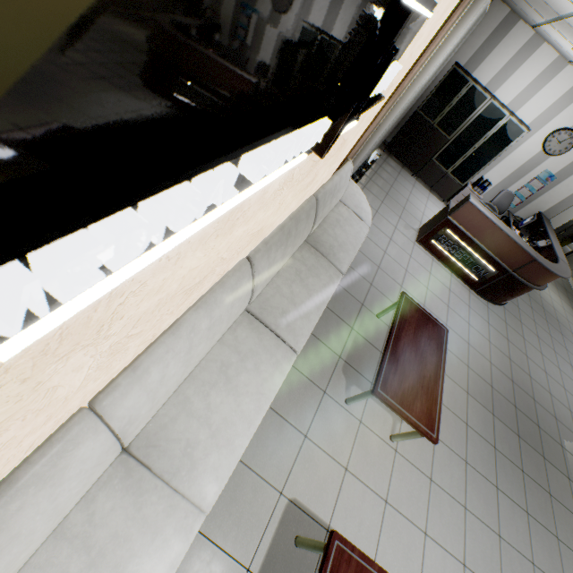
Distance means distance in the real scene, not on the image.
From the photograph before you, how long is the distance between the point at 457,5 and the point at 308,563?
4.90 meters

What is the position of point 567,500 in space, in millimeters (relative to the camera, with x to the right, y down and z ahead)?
(3861, 2950, 3941)

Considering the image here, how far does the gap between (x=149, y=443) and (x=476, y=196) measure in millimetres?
8688

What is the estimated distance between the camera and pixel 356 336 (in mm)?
3682

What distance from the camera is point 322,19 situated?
665mm

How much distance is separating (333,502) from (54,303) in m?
2.82

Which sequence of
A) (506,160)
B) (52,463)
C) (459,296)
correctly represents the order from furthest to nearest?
(506,160) > (459,296) > (52,463)

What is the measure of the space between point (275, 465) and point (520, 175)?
872 cm

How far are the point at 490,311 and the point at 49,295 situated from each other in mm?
7015

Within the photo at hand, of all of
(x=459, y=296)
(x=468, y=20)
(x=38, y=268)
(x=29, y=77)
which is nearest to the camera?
(x=29, y=77)

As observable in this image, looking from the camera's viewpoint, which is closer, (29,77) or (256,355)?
(29,77)

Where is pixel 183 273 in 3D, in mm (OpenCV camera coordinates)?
(-487, -62, 1360)

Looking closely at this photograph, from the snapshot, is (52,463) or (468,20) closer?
(52,463)

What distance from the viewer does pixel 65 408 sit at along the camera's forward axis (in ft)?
4.25

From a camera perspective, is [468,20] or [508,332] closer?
[468,20]

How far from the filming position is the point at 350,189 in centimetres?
427

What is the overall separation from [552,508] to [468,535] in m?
1.80

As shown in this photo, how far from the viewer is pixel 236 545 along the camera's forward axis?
204 cm

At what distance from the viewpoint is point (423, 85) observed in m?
4.79

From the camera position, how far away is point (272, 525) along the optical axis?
7.24 ft

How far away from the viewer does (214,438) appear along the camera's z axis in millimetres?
1757

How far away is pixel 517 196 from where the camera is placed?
743cm

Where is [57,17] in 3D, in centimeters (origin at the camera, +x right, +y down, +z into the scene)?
(-21, -25, 26)
